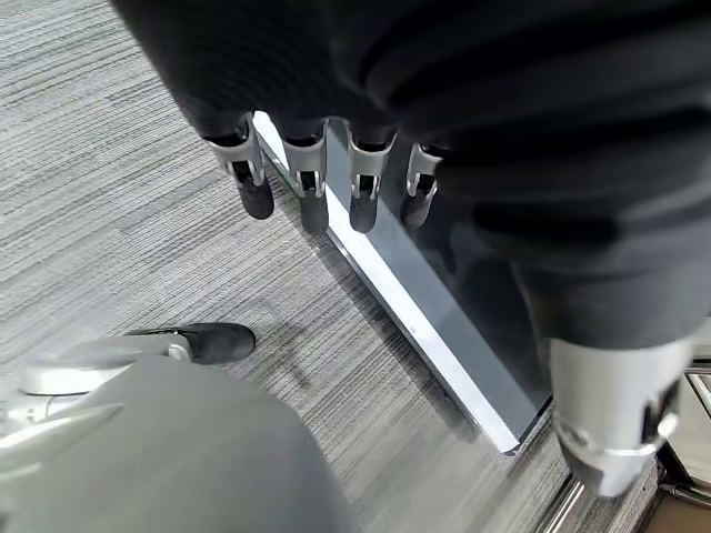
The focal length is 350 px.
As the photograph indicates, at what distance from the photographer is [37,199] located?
0.487m

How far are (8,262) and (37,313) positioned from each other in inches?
3.11

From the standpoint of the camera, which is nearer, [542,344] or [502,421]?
[542,344]

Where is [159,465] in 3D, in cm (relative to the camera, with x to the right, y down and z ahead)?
(-7.8, 6.9, 13.4)

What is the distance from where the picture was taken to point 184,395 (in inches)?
7.20

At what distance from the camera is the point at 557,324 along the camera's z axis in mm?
68

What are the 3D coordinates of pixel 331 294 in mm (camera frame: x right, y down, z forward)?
(-54, 14, 593)

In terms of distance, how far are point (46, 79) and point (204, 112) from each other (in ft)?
2.170

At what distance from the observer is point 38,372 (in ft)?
0.830

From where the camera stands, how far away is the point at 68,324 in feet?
1.573

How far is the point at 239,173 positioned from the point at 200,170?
0.488 metres

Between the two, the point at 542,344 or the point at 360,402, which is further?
the point at 360,402

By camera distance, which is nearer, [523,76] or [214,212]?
[523,76]

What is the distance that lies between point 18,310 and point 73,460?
0.478 metres

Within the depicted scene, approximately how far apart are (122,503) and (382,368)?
1.644 feet

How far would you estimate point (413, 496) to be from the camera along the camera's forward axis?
585mm

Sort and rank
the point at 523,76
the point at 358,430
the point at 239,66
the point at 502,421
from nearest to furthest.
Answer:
the point at 523,76 < the point at 239,66 < the point at 502,421 < the point at 358,430

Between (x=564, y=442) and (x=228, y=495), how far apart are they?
0.359 ft

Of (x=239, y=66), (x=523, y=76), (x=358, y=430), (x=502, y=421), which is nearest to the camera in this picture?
(x=523, y=76)

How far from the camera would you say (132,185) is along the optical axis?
528 mm

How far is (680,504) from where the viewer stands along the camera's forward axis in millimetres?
729

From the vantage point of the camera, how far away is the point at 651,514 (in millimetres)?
754

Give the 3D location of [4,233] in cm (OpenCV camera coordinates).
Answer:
(-48.7, -7.2, 46.9)
